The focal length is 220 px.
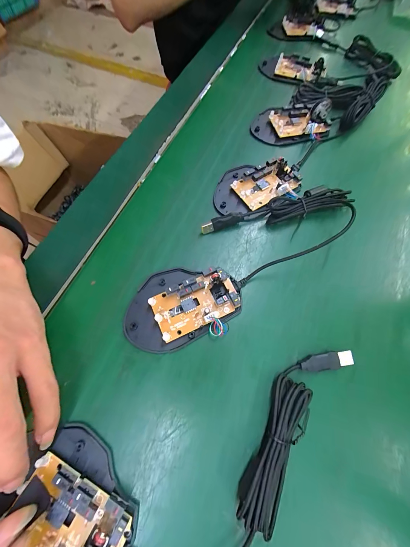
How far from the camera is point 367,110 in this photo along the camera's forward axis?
31.6cm

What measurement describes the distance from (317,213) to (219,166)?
13.4 cm

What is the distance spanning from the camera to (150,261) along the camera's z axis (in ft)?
0.771

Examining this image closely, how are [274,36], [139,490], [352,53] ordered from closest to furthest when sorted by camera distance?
[139,490], [352,53], [274,36]

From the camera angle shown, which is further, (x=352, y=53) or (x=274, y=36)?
(x=274, y=36)

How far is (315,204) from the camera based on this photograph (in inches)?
9.89

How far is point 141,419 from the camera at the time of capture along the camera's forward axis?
0.601 feet

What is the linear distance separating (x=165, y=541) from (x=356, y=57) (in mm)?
655

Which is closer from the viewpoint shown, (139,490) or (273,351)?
(139,490)

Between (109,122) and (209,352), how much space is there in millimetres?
1844

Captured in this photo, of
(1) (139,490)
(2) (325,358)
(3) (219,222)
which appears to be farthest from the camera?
(3) (219,222)

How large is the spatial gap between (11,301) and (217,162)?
0.869 feet

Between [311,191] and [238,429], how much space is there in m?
0.251

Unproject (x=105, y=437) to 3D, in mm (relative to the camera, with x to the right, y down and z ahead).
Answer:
(-77, 128, 175)

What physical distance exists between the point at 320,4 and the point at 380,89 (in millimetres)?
287

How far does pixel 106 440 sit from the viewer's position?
17.5 centimetres

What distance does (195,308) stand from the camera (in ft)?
0.685

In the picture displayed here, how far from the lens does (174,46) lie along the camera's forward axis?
2.126 feet

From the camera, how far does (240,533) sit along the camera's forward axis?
0.158 metres

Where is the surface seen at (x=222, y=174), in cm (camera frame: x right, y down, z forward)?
(2.2, -12.5, 28.4)

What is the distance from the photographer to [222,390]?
19.3 cm

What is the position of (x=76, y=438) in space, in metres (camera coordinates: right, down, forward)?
(-0.099, 0.127, 0.173)

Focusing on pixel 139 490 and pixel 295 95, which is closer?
pixel 139 490
